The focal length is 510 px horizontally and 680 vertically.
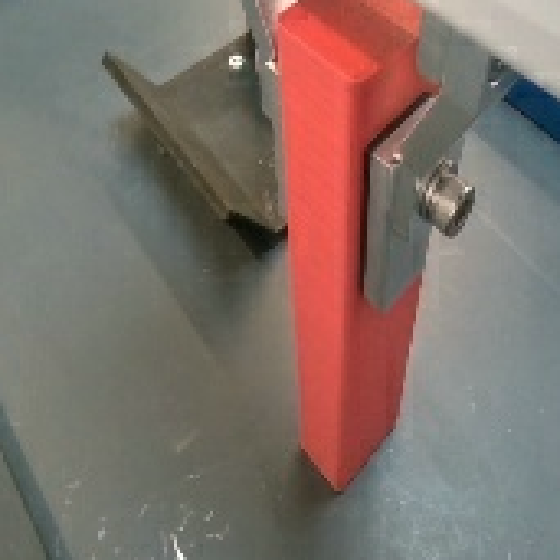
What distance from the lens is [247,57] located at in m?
0.346

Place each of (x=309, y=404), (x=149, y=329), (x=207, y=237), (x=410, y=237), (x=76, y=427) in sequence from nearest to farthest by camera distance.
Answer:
(x=410, y=237) < (x=309, y=404) < (x=76, y=427) < (x=149, y=329) < (x=207, y=237)

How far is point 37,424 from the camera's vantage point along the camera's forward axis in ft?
0.780

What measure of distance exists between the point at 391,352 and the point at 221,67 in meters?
0.215

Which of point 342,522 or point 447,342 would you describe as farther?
point 447,342

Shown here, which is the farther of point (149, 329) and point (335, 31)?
point (149, 329)

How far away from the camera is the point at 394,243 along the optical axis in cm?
13.1

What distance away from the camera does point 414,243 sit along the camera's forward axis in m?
0.139

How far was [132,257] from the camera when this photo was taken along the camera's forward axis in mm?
281

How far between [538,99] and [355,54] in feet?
0.834

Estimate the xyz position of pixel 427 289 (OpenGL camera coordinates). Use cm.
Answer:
(7.8, -0.4, -26.4)

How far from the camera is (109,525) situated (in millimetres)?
214

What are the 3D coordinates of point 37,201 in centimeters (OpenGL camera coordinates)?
(-13.6, 3.3, -30.3)

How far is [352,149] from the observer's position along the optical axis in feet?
0.384

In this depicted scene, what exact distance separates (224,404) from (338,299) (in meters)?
0.108

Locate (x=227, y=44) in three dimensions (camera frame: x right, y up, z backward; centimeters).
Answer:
(-3.4, 11.7, -35.3)

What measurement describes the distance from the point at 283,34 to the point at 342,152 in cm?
2.3

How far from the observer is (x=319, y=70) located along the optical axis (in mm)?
113

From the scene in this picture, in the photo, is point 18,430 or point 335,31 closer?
point 335,31

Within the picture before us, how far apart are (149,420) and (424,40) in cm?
18.0

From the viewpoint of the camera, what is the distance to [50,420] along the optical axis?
0.238 metres

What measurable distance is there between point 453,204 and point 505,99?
0.255 meters

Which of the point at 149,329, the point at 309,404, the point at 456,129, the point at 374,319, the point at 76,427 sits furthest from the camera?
the point at 149,329
